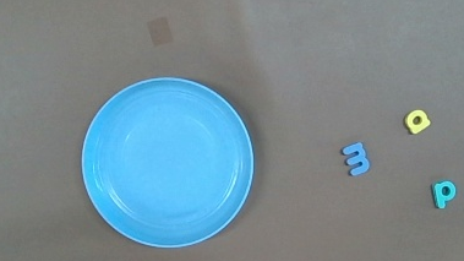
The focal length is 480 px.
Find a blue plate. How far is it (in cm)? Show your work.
Position in the image: (167, 155)
Edge pixels: (82, 162), (252, 162)
Span in pixels = 252 - 82 = 170 px
Real span ≈ 19.7 cm
Distance = focal length * real span / span in pixels = 480 * 19.7 / 170 = 55.6 cm
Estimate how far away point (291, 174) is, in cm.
57.6
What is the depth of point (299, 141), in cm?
57.1
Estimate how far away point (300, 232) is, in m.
0.583
